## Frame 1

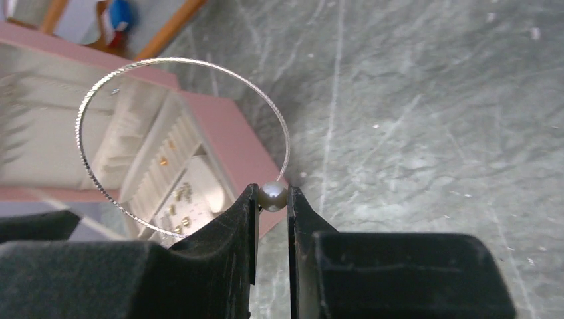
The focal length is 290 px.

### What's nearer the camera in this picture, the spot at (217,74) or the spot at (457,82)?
the spot at (457,82)

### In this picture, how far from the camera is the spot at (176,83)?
33.6 cm

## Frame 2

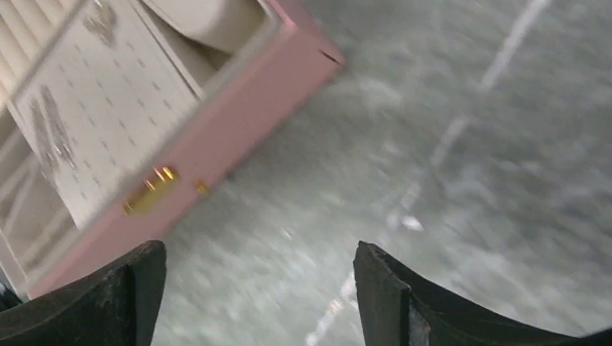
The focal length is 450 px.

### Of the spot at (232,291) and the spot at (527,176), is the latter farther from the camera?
no

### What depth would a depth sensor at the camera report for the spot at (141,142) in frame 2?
22.7 cm

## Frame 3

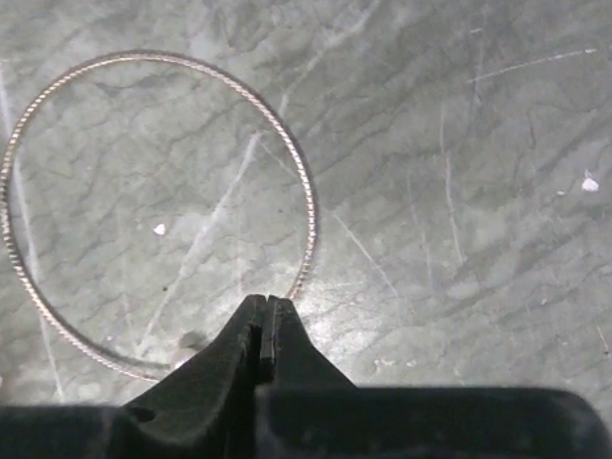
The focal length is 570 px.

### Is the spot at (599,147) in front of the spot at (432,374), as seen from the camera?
yes

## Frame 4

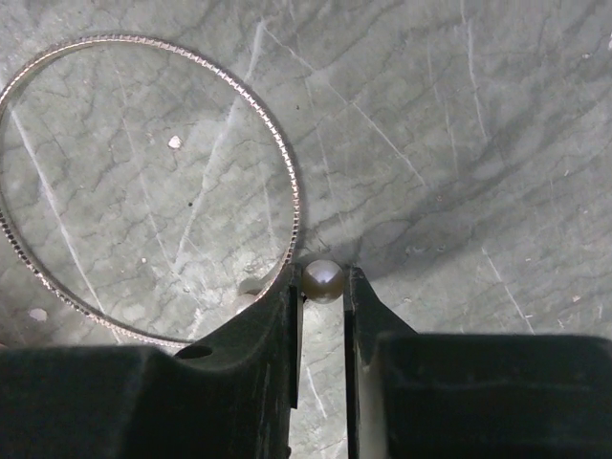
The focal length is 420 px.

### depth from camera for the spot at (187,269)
15.9 cm

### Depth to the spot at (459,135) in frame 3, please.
17.0 cm

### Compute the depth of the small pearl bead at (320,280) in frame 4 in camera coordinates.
14.8 cm

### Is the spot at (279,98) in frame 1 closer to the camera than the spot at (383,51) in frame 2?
no

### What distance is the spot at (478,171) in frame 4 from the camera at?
12.9 cm

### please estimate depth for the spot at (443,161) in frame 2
24.7 cm

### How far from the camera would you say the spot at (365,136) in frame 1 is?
28.1 cm

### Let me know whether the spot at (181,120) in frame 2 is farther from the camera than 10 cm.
yes

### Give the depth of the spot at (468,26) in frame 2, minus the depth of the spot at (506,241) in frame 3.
6.3 cm

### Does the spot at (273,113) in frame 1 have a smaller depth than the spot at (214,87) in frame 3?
no

